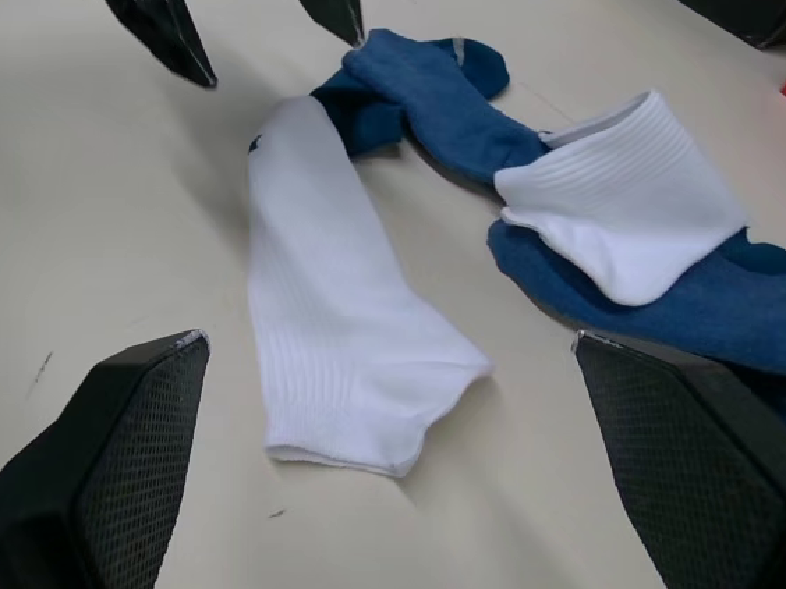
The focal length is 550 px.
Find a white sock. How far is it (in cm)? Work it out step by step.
Pixel: (623, 199)
Endpoints: (562, 131), (677, 277)
Apparent size = √((677 − 562)² + (277 − 131)²) = 186 px
Real size ≈ 9.8 cm
Depth = focal length × real size / apparent size = 550 × 9.8 / 186 = 29.0 cm
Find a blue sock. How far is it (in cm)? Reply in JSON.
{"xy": [729, 311], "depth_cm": 23.9}
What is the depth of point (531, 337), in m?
0.25
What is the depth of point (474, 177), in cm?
30.4
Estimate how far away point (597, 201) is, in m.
0.27
